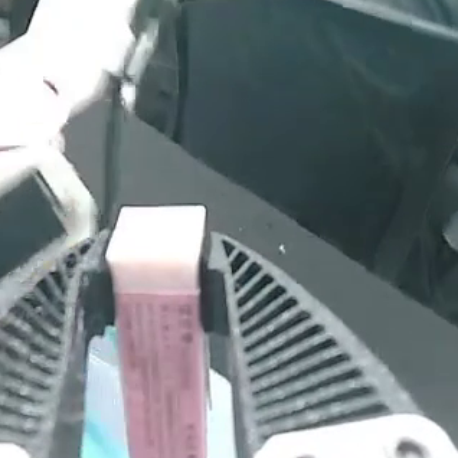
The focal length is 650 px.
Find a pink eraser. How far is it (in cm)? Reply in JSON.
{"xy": [157, 239], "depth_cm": 12.2}
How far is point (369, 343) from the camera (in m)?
0.447
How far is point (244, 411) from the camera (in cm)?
8.5
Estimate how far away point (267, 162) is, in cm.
83.8
